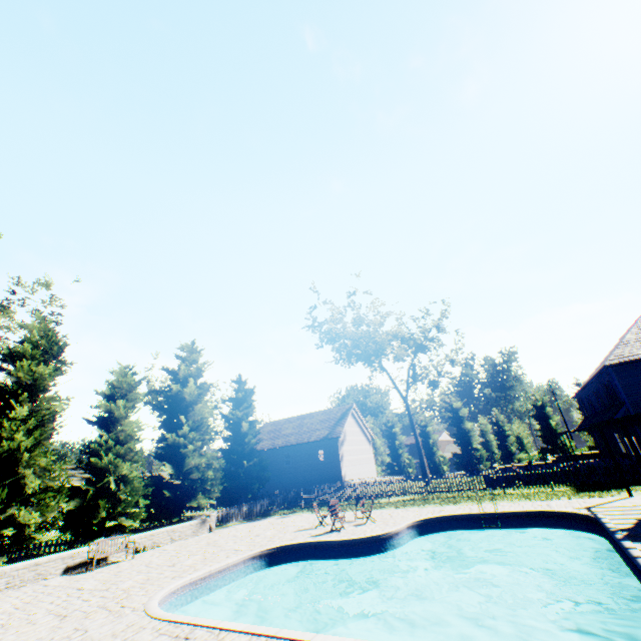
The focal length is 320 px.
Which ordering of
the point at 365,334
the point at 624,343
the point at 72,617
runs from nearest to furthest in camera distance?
the point at 72,617 < the point at 624,343 < the point at 365,334

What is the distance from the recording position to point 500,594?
12641 mm

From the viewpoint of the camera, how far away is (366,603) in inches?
492

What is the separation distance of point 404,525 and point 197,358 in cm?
1975

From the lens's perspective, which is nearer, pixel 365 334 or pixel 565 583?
pixel 565 583

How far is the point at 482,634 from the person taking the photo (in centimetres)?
1012

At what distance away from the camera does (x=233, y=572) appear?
40.1 feet

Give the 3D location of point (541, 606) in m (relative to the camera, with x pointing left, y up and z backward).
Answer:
(-7.82, -10.12, -11.34)

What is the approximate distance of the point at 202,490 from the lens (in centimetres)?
2378

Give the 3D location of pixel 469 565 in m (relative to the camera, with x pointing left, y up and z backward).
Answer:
(-6.88, -11.33, -14.83)

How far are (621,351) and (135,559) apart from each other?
32.3 metres

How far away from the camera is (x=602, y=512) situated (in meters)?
12.4

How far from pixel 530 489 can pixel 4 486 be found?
28.6 m

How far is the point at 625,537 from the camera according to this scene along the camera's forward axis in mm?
9125

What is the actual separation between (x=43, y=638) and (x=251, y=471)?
2138cm

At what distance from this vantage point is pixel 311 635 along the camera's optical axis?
19.7 feet

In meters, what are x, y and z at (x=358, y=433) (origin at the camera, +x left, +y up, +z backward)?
(-5.16, -15.48, -44.03)

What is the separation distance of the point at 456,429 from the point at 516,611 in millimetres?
42232

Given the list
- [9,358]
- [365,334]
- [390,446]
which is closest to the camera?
[9,358]

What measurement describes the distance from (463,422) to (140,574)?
4750cm

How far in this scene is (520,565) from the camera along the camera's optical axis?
14.0m

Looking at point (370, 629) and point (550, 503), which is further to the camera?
point (550, 503)

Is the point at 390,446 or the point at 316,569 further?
the point at 390,446
